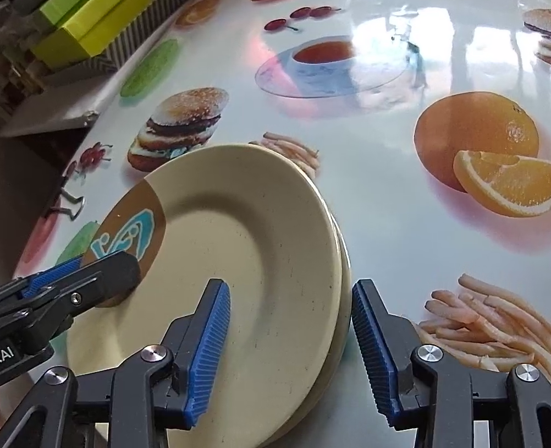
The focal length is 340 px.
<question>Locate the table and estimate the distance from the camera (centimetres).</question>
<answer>(398, 58), 18.1 centimetres</answer>
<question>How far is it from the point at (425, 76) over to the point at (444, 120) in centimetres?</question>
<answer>My estimate is 3.7 centimetres.</answer>
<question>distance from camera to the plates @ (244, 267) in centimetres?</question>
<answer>13.6 centimetres or so.</answer>
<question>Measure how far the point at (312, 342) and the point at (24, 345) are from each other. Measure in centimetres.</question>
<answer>Estimated: 10.1 centimetres.</answer>
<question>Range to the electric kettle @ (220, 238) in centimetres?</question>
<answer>I can't find the electric kettle in this picture.</answer>
